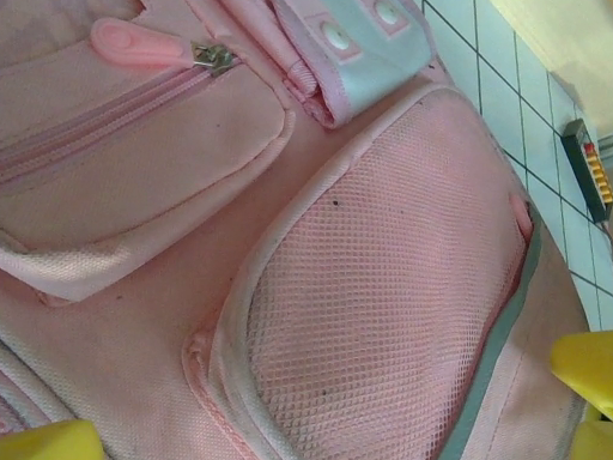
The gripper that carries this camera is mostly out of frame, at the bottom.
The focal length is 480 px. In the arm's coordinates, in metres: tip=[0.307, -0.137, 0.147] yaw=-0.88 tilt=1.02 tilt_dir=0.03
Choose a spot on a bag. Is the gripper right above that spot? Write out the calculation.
Bag: pixel (135, 198)
Where the gripper would land: (186, 433)
Gap right in the picture ≈ -0.020 m
Gap up in the picture ≈ 0.066 m
Picture right, in the arm's axes = (cos(yaw), sin(yaw)) = (cos(-0.88), sin(-0.88)) = (0.637, -0.771)
Picture up, in the arm's axes = (-sin(yaw), cos(yaw)) = (0.771, 0.637)
Move = gap right * picture right + gap up * picture up = -0.020 * (0.637, -0.771) + 0.066 * (0.771, 0.637) = (0.038, 0.057) m
Target = tip + move = (0.307, -0.137) + (0.038, 0.057) = (0.345, -0.080) m
Length of the move = sqrt(0.038^2 + 0.057^2) = 0.069 m
Lined up (within 0.02 m)? 0.069 >= 0.02, so no
